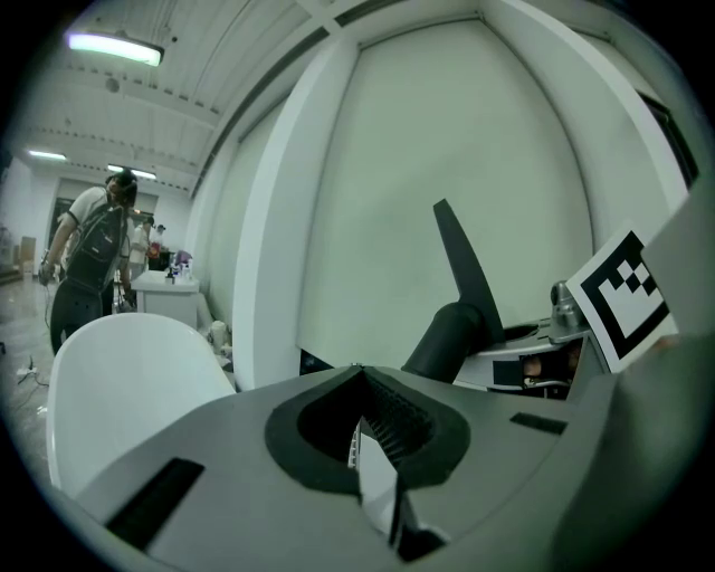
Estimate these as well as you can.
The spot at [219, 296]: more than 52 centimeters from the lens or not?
yes

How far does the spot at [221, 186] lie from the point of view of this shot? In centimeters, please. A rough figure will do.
148 centimeters

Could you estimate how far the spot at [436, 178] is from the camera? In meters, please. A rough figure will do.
0.40 meters

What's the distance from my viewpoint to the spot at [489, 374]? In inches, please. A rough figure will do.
4 inches

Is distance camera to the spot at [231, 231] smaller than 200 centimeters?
yes

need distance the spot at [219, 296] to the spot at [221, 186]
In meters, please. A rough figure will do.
1.38 meters

